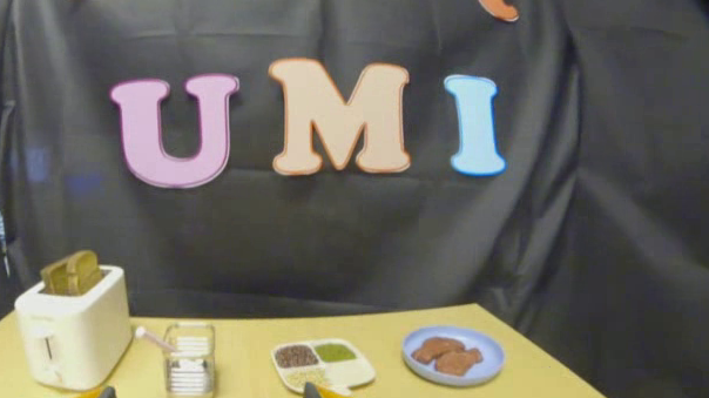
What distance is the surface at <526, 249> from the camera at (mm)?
1104
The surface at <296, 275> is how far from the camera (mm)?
911
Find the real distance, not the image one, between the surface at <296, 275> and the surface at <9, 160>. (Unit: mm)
803
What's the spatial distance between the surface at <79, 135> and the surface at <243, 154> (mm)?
402
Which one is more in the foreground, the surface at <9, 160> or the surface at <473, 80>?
surface at <9, 160>
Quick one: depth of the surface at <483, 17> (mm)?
1046
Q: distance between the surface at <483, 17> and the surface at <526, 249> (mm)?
809
